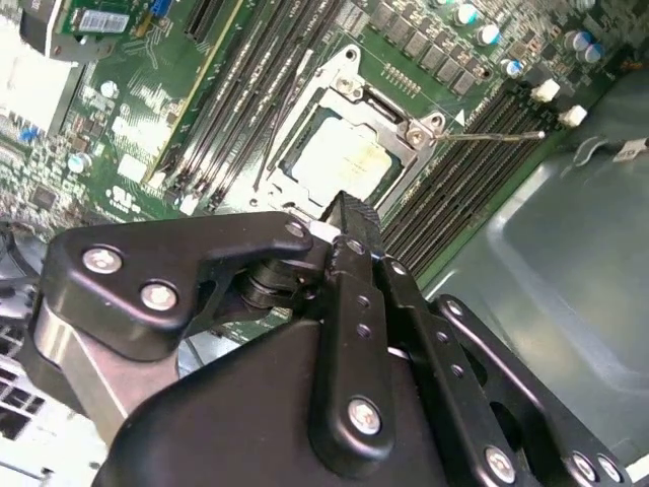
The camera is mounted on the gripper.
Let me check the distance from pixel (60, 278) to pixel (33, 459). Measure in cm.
21.5 centimetres
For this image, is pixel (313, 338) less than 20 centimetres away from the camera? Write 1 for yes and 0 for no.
1
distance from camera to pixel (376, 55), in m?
0.200 metres
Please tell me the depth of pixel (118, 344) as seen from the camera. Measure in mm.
68 millimetres
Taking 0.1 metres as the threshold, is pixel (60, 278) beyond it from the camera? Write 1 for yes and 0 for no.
0
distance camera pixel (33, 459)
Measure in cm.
21.3 centimetres
